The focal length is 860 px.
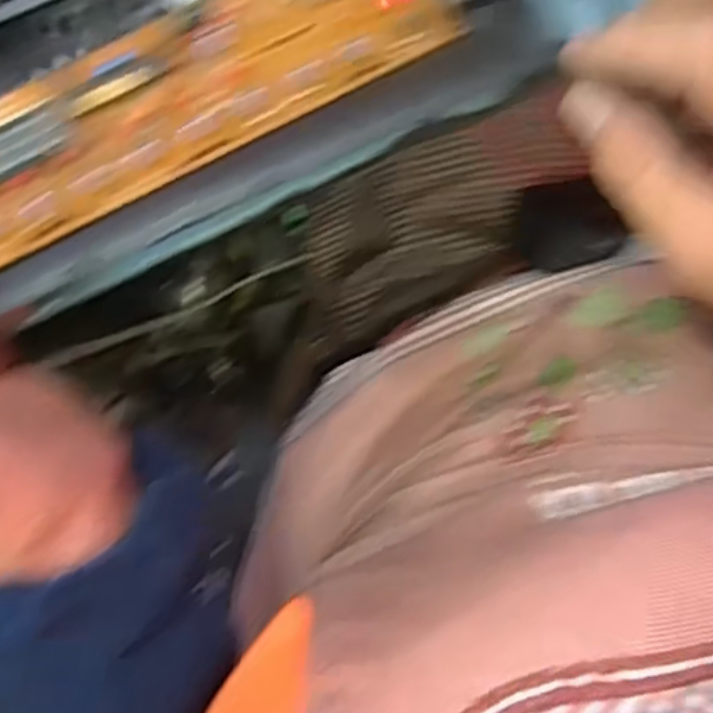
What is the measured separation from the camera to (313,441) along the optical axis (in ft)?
1.469

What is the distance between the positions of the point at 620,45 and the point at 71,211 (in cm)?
19.1

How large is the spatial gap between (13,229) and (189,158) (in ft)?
0.206

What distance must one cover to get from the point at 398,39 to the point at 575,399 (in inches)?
5.96

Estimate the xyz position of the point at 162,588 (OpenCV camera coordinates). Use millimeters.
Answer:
(-70, 82, 344)

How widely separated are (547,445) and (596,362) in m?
0.044

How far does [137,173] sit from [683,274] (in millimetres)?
184

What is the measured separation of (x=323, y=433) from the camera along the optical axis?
44.6cm

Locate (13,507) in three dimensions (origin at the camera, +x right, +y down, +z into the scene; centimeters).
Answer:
(-11.1, 4.6, 30.5)

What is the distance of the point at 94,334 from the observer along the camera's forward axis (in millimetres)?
1073

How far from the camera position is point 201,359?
123.7 centimetres

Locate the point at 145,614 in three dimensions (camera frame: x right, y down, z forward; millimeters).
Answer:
(-73, 88, 335)

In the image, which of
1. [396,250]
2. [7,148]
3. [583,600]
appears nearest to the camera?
[583,600]

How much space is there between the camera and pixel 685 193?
242 mm

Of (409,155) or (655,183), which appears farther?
(409,155)

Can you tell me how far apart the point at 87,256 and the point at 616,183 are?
18.9cm

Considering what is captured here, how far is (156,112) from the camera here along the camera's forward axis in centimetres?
28.7

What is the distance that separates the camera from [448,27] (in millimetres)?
291

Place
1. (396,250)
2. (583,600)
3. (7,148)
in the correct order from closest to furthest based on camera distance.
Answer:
(583,600) → (7,148) → (396,250)

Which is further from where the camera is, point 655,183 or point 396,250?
point 396,250

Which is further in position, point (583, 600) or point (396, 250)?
point (396, 250)

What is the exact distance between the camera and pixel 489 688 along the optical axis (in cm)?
22.8

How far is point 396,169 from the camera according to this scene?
598 millimetres
